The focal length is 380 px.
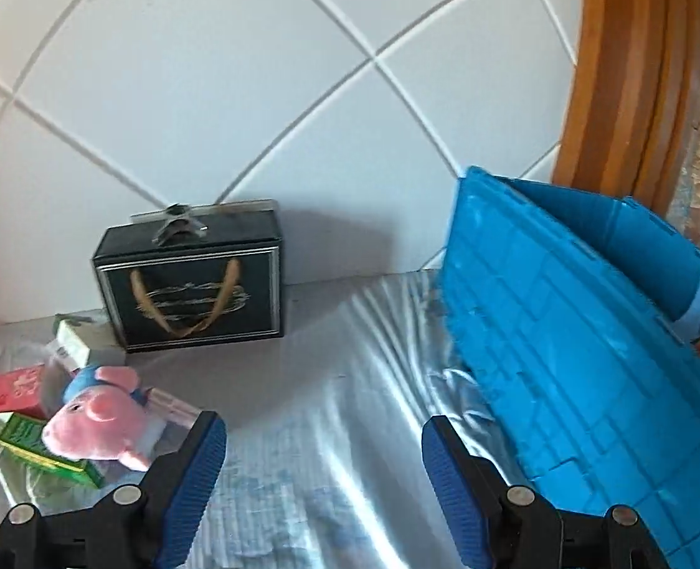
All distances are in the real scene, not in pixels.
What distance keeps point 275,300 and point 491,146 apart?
52.0cm

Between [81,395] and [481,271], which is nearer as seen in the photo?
[81,395]

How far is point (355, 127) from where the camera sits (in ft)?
1.98

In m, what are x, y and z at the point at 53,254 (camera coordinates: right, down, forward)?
(-0.512, -0.065, 0.520)

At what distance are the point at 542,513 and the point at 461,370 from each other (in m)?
0.51

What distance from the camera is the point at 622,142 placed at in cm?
62.4

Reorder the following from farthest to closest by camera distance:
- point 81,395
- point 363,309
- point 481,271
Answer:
point 363,309, point 481,271, point 81,395

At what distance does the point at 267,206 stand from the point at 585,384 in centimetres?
51.5

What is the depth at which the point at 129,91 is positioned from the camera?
0.45m

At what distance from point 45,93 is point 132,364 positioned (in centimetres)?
45.6

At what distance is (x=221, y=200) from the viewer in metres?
0.60

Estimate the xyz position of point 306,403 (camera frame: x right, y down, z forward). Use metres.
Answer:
(-0.058, 0.160, 0.494)

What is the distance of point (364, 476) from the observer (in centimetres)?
40.9

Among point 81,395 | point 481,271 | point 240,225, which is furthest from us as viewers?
point 240,225

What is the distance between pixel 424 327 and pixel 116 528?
1.986ft

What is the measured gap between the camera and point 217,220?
54.1cm

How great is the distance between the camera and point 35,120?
1.308 ft

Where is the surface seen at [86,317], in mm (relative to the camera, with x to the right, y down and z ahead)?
(-443, 47, 535)

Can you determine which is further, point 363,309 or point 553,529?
point 363,309

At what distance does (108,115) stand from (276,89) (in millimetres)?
260

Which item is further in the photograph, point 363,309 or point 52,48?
point 363,309

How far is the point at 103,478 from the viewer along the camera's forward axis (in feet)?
1.14

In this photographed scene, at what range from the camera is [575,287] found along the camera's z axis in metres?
0.30
